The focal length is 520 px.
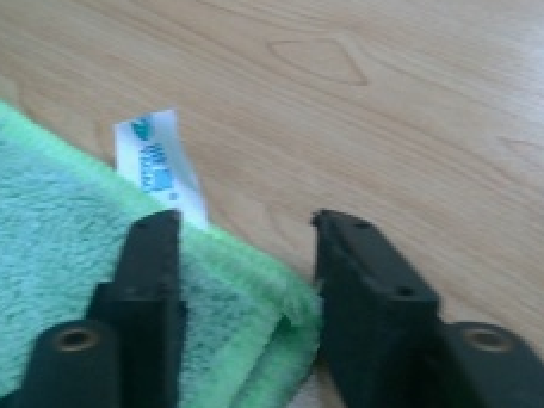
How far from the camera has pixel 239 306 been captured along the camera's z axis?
88 millimetres

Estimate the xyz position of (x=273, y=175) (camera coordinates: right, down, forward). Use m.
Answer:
(0.000, -0.007, 0.130)

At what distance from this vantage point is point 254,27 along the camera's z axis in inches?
6.31

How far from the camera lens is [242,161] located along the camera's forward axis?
0.13 meters

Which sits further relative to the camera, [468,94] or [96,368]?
[468,94]

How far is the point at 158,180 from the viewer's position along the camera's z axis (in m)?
0.11

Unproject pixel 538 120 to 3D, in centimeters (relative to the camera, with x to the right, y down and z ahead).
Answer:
(6.7, -2.1, 14.3)

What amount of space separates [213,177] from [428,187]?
0.170ft

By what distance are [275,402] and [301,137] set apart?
0.07 m

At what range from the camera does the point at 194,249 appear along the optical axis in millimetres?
94

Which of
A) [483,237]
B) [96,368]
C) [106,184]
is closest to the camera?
[96,368]

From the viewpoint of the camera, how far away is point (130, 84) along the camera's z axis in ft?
0.48

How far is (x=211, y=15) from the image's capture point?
16.3cm

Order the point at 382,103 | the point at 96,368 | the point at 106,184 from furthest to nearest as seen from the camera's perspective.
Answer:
the point at 382,103 > the point at 106,184 > the point at 96,368

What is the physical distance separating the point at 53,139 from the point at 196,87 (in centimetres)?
4.8

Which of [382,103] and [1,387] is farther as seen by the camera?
[382,103]

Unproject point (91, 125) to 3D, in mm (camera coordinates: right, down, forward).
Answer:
(-49, -21, 137)

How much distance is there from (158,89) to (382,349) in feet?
0.33

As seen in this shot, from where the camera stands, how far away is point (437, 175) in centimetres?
13.2

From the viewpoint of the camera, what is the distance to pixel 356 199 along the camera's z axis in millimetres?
127

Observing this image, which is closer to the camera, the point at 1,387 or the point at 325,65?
the point at 1,387
